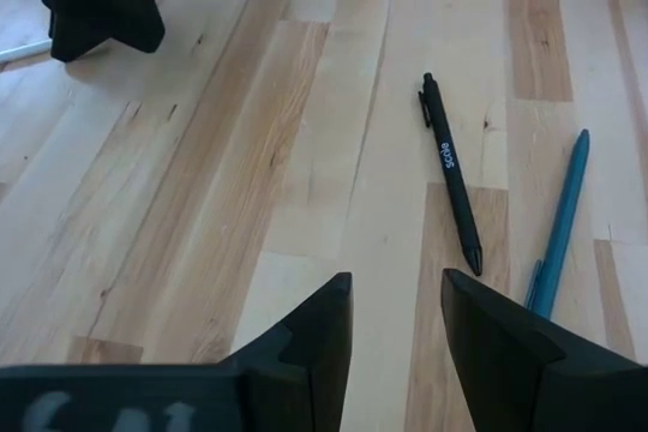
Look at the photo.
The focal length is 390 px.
Poking the black pen @ (433, 113) so it moves away from the image's vertical centre line: right or left side?
Answer: left
From the camera's view, which of right or left makes the statement 'the blue pen @ (545, 276) lies to the ___ of the black pen @ (433, 113)' untrue?
Answer: left
If the photo is revealed on screen with an upward wipe, which of the black pen @ (433, 113) or the blue pen @ (545, 276) shows up first?
Answer: the blue pen
